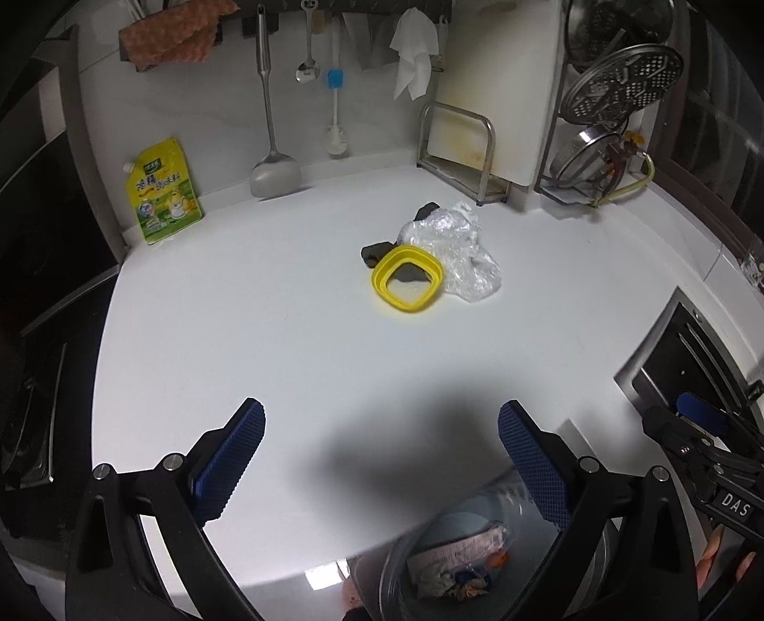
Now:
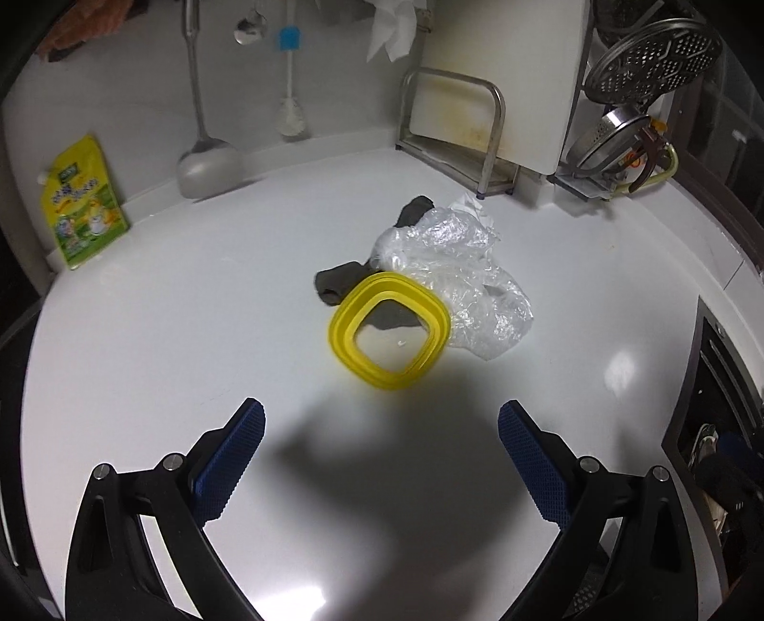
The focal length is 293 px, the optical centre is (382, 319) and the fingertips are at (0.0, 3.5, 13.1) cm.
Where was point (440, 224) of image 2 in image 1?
[439, 218]
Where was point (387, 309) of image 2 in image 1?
[407, 268]
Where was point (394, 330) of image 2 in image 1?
[411, 281]
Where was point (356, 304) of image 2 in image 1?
[388, 264]
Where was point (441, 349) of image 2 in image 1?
[440, 293]
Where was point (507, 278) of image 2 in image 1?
[485, 253]
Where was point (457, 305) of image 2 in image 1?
[450, 267]
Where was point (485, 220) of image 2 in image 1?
[471, 217]
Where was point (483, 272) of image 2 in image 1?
[468, 248]
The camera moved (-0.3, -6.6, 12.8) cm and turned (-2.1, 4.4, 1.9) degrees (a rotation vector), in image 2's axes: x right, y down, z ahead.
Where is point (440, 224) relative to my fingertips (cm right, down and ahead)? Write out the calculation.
Match in image 1: (439, 218)
Lens distortion: too large to triangulate
Estimated depth ≈ 20.1 cm
Right of the camera ≈ 4.2 cm
Down from the camera ≈ -6.8 cm
From the fingertips = (right, down, depth) − fingertips = (4.2, -6.8, 20.1) − (0.0, 3.5, 13.1) = (4.2, -10.3, 7.0) cm
Between the fingers? no
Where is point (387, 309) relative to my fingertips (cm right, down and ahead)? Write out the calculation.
Match in image 1: (407, 268)
Lens distortion: small
Without the rotation = (407, 268) rotated by (2.1, -4.4, -1.9) degrees = (383, 257)
Shift in y = 257 − 309 = -52 px
Pixels from centre = 257 − 319 = -62 px
Depth = (focal length × move down − pixels from centre × move ahead) ÷ shift = (293 × (-6.6) − (-62) × 12.8) ÷ (-52) = (-1933.8 − (-793.6)) ÷ (-52) = -1140.2 ÷ (-52) = 21.9 cm
Right of the camera = (x − centre x) × depth ÷ focal length = (387 − 382) × 21.9 ÷ 293 = 0.4 cm
Down from the camera = (y − centre y) × depth ÷ focal length = (309 − 319) × 21.9 ÷ 293 = -0.7 cm
From the fingertips = (right, down, depth) − fingertips = (0.4, -0.7, 21.9) − (0.0, 3.5, 13.1) = (0.4, -4.2, 8.8) cm
Between the fingers? no
